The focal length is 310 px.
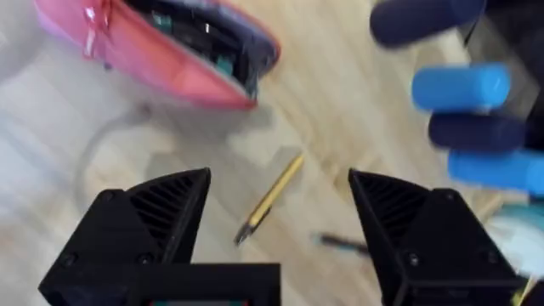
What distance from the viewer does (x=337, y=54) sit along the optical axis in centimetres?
42.0

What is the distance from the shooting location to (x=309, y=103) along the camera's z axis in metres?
0.415

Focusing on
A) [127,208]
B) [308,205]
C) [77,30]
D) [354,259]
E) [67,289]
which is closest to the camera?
[67,289]

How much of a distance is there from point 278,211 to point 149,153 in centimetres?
18.0

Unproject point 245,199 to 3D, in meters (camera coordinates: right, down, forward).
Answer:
(-0.039, 0.066, 0.401)

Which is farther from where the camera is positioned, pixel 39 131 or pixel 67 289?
pixel 39 131

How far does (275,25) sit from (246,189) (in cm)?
20.9

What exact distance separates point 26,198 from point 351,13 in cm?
43.9

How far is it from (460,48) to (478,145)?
0.558 feet

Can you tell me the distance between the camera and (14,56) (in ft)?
0.976

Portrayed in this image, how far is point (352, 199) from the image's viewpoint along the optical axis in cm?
46.0

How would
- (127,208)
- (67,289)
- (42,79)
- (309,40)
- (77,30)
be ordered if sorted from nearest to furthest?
(67,289)
(127,208)
(77,30)
(42,79)
(309,40)

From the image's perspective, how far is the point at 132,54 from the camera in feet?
0.909

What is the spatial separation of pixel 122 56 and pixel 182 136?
0.112m

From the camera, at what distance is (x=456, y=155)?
19.79 inches

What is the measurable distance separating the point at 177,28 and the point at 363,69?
255 mm

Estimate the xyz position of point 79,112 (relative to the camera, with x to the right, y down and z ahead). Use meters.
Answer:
(-0.204, -0.037, 0.323)

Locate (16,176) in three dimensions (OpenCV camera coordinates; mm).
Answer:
(-261, 28, 312)

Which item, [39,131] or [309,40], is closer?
[39,131]

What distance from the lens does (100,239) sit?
120mm

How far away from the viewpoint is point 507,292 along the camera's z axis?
10.1cm

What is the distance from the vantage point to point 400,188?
6.15 inches

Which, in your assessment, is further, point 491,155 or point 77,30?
point 491,155
